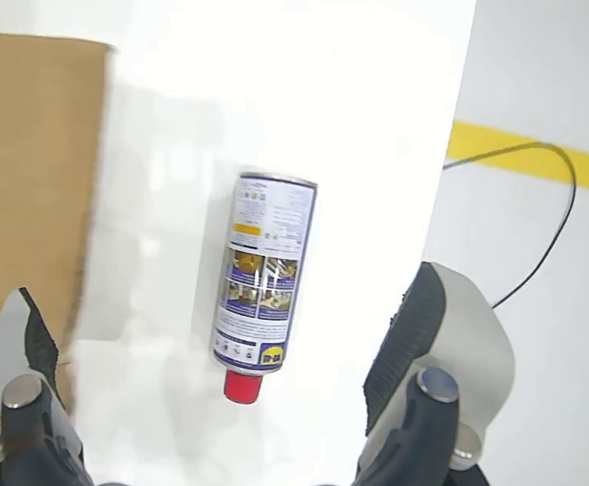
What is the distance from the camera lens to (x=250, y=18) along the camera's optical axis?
0.332 metres

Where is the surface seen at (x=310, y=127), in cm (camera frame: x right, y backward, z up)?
(1.3, -35.4, 10.0)

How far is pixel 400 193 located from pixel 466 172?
2.528 ft

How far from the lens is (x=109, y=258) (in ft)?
1.081

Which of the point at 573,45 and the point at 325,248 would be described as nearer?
the point at 325,248

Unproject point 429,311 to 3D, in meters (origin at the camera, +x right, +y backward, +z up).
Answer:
(0.032, -0.096, -0.018)

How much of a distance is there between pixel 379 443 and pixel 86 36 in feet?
1.200

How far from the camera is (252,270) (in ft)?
0.978

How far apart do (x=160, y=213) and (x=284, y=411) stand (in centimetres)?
22.9

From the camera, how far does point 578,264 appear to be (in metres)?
1.192

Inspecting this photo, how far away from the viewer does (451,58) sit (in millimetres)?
379

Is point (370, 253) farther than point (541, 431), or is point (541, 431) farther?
point (541, 431)

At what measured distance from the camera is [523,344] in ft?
3.813

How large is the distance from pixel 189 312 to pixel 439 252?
2.790 ft

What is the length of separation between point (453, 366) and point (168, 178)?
0.299 m

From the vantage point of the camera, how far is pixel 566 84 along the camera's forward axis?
1.140 meters

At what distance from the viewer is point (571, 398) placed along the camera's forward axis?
1.244m

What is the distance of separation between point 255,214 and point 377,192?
0.446 ft

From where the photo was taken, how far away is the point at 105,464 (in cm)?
34.4

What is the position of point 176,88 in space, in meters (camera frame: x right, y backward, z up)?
(-0.104, -0.325, 0.133)

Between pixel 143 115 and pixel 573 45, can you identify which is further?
pixel 573 45
